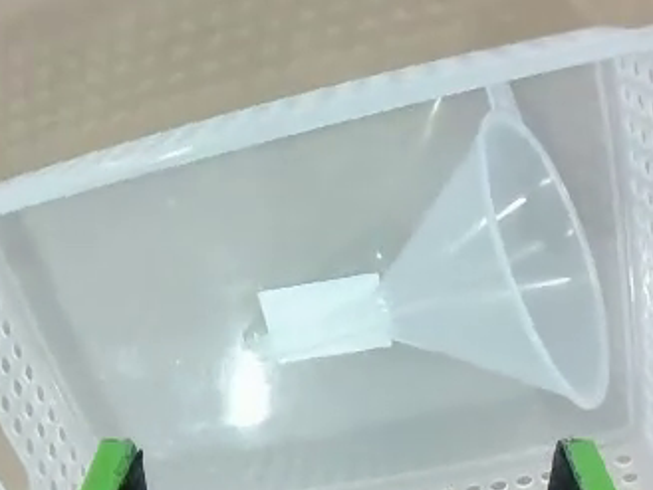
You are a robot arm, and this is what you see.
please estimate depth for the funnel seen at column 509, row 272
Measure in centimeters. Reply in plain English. 28.7 centimetres.
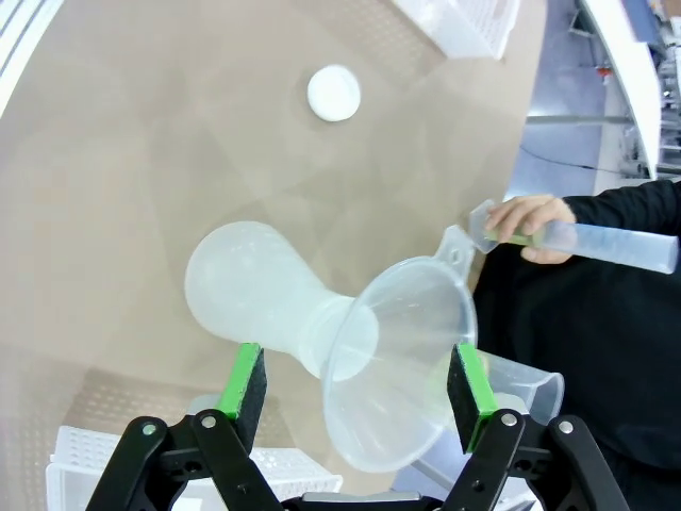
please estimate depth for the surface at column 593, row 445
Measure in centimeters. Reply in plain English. 8.0 centimetres.
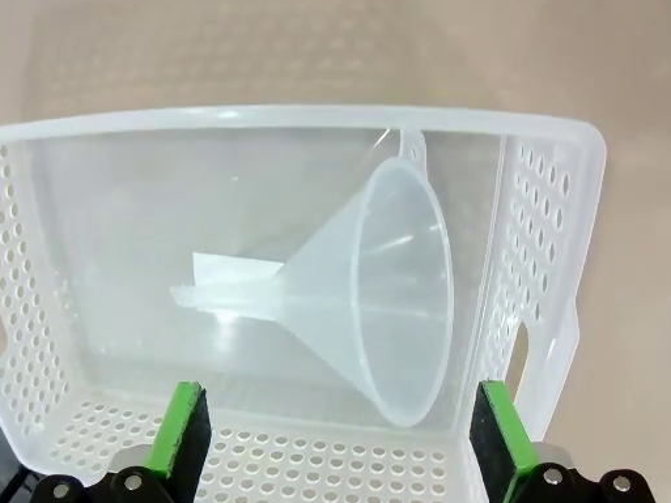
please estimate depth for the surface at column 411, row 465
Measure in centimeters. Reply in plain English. 26.1 centimetres.
